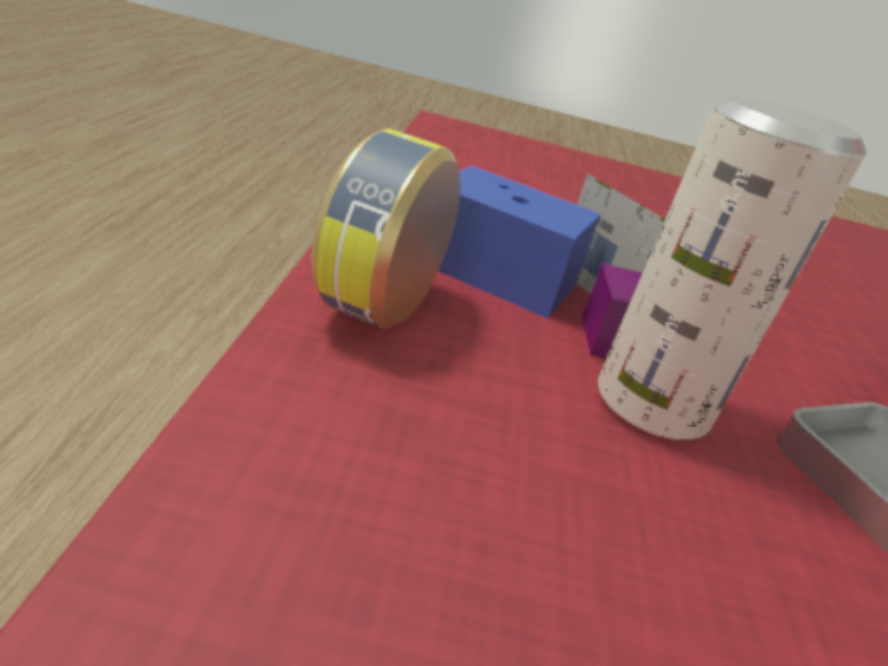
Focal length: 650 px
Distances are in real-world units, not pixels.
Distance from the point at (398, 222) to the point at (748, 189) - 12.6 cm
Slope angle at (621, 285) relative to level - 1 deg
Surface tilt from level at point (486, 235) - 90 deg
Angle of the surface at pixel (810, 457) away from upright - 0 deg
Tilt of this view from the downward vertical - 58 deg
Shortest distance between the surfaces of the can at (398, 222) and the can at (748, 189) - 9.3 cm
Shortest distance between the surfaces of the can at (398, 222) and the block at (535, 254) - 1.8 cm
